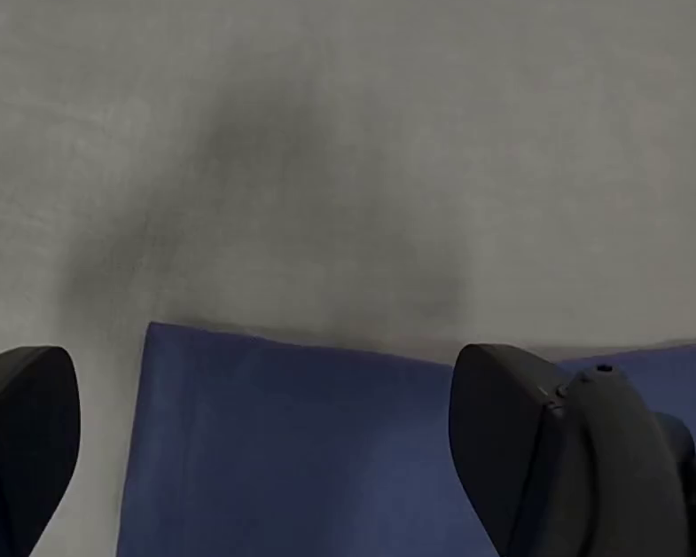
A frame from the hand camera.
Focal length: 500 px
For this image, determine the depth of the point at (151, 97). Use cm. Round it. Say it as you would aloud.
eighteen centimetres
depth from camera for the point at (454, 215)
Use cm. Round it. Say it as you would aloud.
nineteen centimetres
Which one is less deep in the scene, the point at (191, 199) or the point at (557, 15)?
the point at (191, 199)
